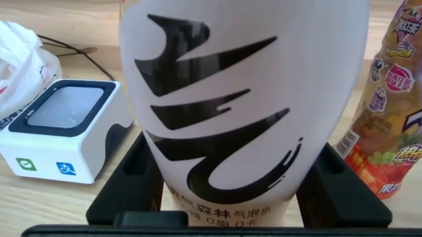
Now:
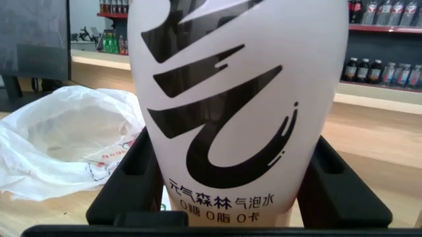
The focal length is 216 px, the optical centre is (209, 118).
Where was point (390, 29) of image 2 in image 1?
out of view
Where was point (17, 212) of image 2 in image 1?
out of view
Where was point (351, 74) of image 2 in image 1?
out of view
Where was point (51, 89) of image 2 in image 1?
out of view
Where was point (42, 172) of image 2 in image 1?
out of view
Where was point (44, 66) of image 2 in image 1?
out of view
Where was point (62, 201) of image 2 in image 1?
out of view
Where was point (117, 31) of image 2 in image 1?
out of view
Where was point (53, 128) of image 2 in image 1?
out of view
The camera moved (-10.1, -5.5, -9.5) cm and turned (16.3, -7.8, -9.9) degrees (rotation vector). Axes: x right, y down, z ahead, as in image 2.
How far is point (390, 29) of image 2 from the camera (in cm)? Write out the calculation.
Same point in image 1: out of view, so can't triangulate
Estimated depth ≈ 159.1 cm
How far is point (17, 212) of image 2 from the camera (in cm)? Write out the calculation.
Same point in image 1: out of view, so can't triangulate
Estimated depth ≈ 34.8 cm
